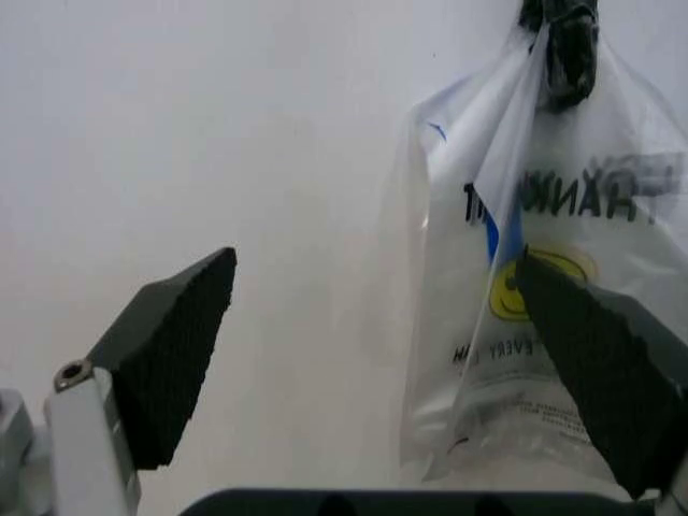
Input: Need depth of the spot at pixel (325,76) from the camera. No need to be exact. Spell it out.
Output: Thirty-six centimetres.
Input: depth from camera for the spot at pixel (601,247)
No need to be exact. Spell it out.
Output: Thirty-nine centimetres.
Input: What depth would a depth sensor at the camera report for the spot at pixel (71,238)? No need to be exact. Spell it out.
Output: Thirty-six centimetres.
Input: Estimate, in the real 3D scene, the distance from the spot at pixel (601,247) to the spot at pixel (340,378). No need to be exact. Spell it out.
Output: Thirty-two centimetres.
Input: What depth would a depth sensor at the camera report for the spot at pixel (391,199)? No need to be exact. Spell it out.
Output: Forty centimetres.
Input: How much distance separates the camera from the spot at pixel (340,378)? No need to be exact. Spell it out.
Output: Forty-four centimetres.
